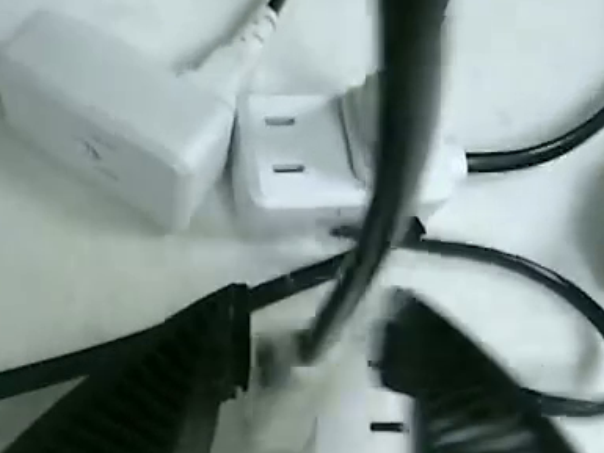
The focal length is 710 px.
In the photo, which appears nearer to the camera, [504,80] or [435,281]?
[435,281]

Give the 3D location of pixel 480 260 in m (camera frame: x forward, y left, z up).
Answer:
(0.174, -0.044, -0.008)

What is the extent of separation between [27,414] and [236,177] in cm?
6.5

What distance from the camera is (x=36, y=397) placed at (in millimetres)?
146

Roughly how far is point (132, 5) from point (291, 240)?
76 mm

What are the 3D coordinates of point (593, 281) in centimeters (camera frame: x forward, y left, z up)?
(17.8, -7.3, -1.4)

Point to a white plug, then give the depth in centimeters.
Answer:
[283, 408], 15.2 centimeters

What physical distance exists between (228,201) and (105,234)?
1.15 inches

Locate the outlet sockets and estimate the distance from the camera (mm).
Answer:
(110, 130), 147 mm

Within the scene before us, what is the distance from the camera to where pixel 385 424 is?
156 millimetres

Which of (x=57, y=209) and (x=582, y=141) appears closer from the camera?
(x=57, y=209)

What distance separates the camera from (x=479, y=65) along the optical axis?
0.197m

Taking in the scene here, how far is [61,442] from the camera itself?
9.2 centimetres

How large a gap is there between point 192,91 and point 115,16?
46 millimetres

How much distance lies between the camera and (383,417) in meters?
0.156

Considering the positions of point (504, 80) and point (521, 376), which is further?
point (504, 80)

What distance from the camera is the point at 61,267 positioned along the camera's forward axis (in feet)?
0.511

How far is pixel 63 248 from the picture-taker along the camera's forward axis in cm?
15.7

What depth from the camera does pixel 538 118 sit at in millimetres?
193
